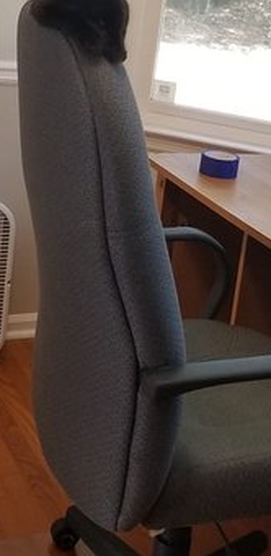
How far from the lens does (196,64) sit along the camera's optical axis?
267 centimetres

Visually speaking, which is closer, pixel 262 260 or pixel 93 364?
pixel 93 364

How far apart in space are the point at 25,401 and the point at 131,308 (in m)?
1.37

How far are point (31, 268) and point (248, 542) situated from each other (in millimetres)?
1117

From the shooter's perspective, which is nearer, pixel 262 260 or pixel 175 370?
pixel 175 370

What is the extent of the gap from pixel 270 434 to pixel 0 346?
135 centimetres

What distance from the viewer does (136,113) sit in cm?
117

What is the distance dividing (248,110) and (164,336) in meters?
1.57

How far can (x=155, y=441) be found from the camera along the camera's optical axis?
4.15 ft

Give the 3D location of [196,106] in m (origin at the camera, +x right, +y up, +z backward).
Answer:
(0.18, 0.50, -2.69)

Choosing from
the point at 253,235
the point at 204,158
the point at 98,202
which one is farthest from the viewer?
the point at 204,158

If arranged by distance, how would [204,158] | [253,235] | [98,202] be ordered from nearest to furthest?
[98,202] → [253,235] → [204,158]

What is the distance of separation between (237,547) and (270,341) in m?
0.45

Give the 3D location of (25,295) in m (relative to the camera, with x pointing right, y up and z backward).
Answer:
(-0.33, -0.05, -2.81)

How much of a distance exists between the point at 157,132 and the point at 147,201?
153cm

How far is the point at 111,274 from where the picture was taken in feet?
3.93

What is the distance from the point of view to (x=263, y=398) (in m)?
1.61

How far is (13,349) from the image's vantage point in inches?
109

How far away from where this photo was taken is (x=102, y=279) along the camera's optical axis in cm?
122

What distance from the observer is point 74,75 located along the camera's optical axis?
114 cm

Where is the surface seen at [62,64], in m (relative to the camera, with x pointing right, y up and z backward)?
(-0.09, 0.27, -1.15)

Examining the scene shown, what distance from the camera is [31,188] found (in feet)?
4.39

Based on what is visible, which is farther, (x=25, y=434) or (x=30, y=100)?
(x=25, y=434)
